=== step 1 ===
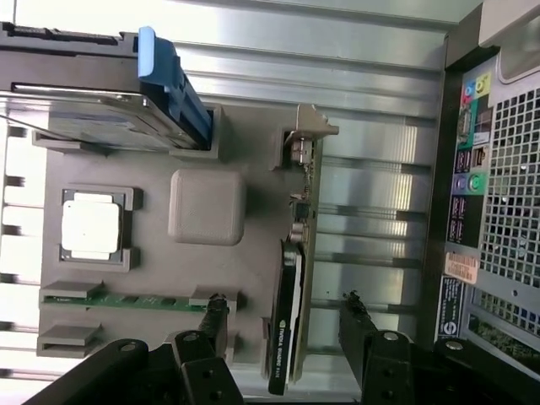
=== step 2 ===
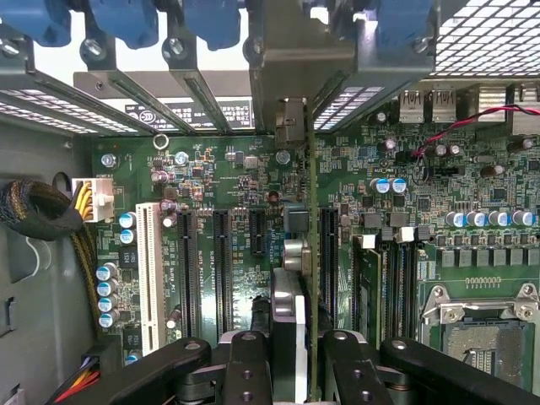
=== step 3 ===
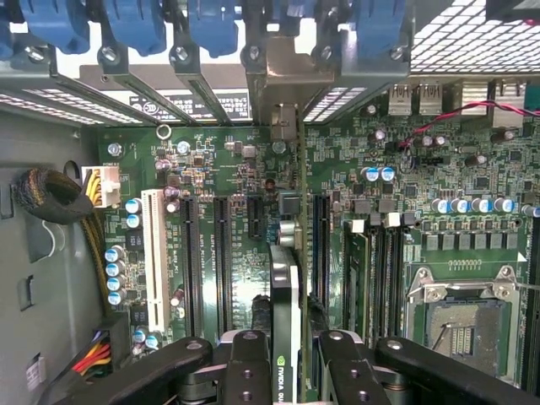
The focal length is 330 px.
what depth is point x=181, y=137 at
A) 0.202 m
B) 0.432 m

A

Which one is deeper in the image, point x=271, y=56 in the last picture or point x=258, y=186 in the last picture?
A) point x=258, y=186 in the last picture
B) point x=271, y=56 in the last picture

A

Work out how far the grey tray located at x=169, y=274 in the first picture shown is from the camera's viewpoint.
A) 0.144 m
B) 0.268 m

B

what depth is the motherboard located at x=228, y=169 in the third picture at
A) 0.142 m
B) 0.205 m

B

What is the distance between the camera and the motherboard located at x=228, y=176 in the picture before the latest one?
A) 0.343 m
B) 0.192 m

B

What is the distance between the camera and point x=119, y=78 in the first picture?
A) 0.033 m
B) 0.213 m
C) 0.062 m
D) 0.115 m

D

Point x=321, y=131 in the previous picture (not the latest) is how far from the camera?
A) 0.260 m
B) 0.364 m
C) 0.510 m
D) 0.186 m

D

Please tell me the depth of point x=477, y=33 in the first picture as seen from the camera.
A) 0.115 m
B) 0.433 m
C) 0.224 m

C

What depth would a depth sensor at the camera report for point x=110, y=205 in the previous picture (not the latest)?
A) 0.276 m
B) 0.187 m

B

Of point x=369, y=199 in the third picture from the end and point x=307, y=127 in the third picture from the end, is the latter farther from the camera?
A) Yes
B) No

B

